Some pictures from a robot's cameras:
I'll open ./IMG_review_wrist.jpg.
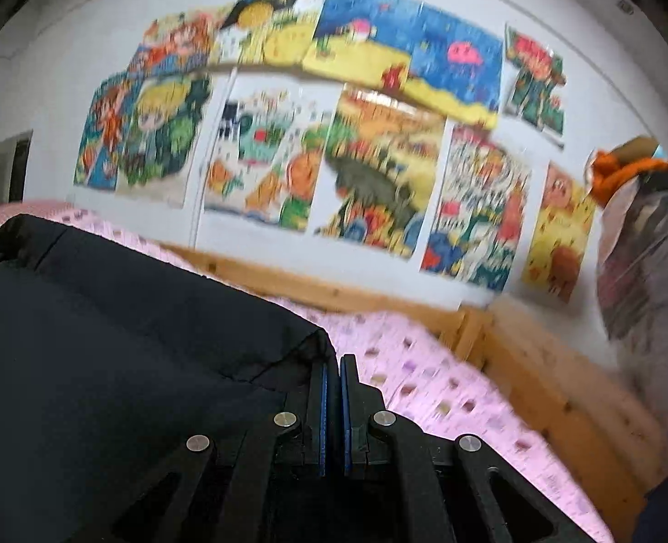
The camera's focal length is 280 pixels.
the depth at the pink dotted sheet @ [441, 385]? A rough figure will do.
300 mm
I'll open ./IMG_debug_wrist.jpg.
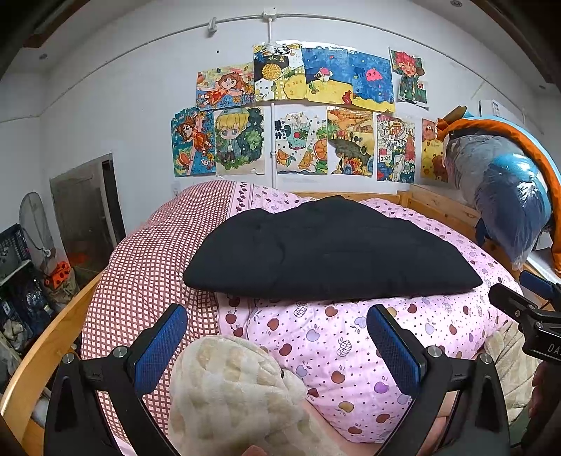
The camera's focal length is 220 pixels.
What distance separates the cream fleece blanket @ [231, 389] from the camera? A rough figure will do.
190 mm
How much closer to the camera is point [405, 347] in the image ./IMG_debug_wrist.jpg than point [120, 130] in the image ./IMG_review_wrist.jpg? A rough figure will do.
490 mm
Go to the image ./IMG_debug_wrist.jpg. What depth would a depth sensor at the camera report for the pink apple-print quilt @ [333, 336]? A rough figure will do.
265 mm
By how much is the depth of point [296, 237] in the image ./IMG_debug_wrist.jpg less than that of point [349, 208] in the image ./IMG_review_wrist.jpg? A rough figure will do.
290 mm
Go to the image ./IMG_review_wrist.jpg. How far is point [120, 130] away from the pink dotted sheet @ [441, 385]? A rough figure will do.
952 mm
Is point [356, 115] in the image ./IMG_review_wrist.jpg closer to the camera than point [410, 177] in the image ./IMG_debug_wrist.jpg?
Yes
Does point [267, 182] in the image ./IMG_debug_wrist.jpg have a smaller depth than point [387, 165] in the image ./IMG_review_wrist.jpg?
No
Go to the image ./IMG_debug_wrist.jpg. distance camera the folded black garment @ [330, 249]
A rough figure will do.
296 mm
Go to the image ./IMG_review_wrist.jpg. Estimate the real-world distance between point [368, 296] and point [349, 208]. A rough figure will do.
198 mm
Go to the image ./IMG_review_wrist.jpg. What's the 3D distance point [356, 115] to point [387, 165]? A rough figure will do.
136 mm
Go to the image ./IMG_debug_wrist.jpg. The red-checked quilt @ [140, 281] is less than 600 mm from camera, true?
Yes
